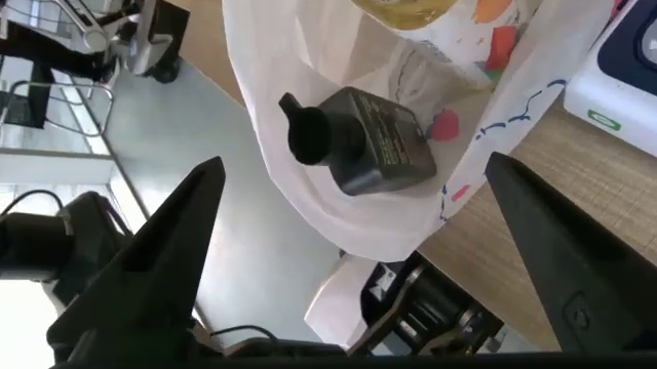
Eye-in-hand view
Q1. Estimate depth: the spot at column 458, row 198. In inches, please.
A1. 8.0in.

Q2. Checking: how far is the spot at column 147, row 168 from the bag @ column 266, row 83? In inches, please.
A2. 94.7in.

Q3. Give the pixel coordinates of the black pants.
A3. No black pants in view.

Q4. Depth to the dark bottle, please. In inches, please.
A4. 7.7in.

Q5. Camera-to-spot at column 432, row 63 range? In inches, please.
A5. 10.6in.

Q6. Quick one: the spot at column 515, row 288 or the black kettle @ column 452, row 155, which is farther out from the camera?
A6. No black kettle in view.

